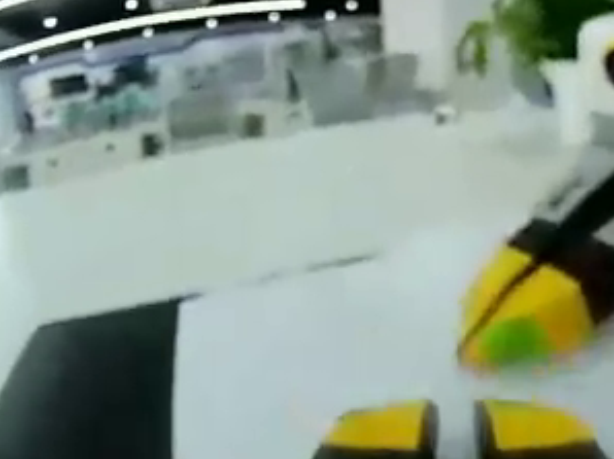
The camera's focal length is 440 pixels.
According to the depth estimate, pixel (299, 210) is 42.2 cm from the camera.
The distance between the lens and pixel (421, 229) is 31.8 cm.
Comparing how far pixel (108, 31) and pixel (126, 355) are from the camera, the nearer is pixel (126, 355).
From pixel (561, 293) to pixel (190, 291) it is 22.3 cm.
